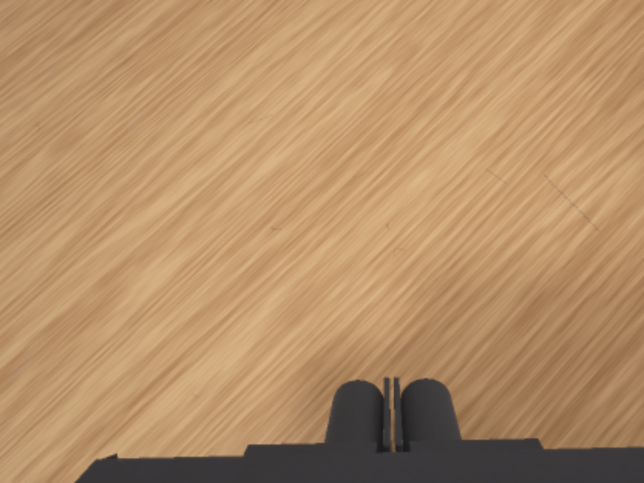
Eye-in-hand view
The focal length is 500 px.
- Camera-to-spot at pixel column 494, row 270 range? I need it in inches. A rough figure will do. Digits only.
= 6
- For the log: distance between the spot at pixel column 199, row 300 and the spot at pixel column 50, row 321? I need it in inches. A rough figure will do. Digits only.
= 2
- If I'm looking through this camera, how far away is the spot at pixel column 391, row 253? I need it in inches. A rough figure will do. Digits only.
= 6
- Which one is farther, camera-wise: the spot at pixel column 456, row 338 or the spot at pixel column 153, row 357?
= spot at pixel column 153, row 357
- Depth reading at the spot at pixel column 199, row 300? I need it in inches. A rough figure will do. Digits only.
= 7
- How far off is the spot at pixel column 153, row 16 from whoever took this picture? I need it in inches. A rough figure will do. Digits only.
= 9
